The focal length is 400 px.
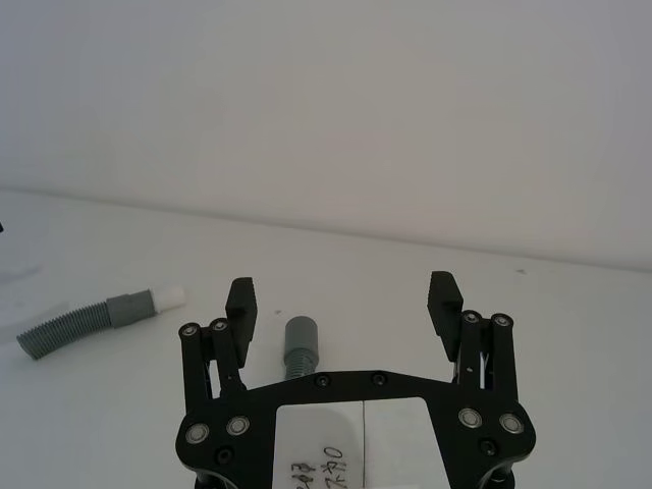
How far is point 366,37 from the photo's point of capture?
37.6 centimetres

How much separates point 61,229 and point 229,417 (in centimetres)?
46.1

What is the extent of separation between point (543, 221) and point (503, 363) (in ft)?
1.213

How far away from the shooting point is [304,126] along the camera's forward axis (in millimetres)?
435

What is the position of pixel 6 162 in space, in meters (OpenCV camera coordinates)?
(-0.422, -0.108, 0.520)

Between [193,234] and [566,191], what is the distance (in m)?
0.420

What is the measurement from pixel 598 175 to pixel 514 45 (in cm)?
16.4

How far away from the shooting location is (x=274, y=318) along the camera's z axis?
0.364 m

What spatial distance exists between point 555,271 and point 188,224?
0.430m

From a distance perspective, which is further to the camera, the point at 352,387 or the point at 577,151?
the point at 577,151

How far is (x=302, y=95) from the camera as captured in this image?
16.38 inches

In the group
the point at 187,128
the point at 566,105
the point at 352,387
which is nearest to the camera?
the point at 352,387

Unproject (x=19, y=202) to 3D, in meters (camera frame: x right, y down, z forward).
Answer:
(-0.401, -0.055, 0.515)

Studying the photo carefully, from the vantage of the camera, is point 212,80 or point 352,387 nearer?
point 352,387

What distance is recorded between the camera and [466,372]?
0.433ft

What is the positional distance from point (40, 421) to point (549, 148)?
0.495 m

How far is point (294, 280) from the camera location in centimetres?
41.0

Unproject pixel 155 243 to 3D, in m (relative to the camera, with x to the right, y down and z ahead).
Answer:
(-0.196, -0.001, 0.453)

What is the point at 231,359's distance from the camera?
13.9cm

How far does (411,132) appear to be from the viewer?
41.9 cm

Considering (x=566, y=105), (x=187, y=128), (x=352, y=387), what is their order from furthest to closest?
(x=187, y=128)
(x=566, y=105)
(x=352, y=387)

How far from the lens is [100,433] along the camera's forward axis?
268mm

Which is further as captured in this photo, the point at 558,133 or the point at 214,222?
the point at 214,222
